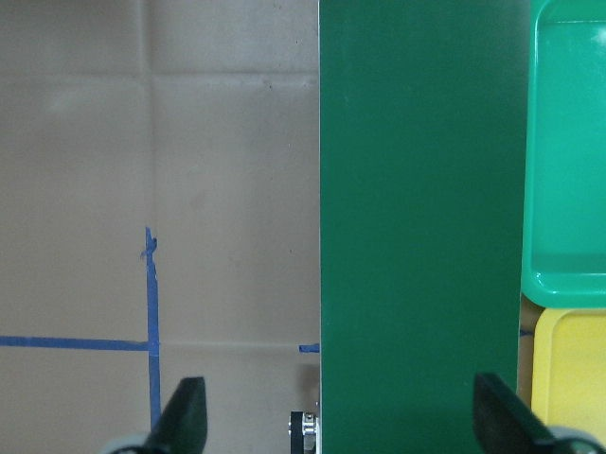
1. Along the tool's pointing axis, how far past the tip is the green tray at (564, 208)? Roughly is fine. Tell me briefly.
About 23 centimeters along the axis.
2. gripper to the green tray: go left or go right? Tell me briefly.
Pretty sure it's right.
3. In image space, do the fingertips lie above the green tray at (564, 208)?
No.
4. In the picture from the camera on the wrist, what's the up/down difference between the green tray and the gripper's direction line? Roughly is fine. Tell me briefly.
Go 5 centimeters up.
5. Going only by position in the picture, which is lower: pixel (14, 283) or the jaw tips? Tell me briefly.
In the picture, the jaw tips appear lower than pixel (14, 283).
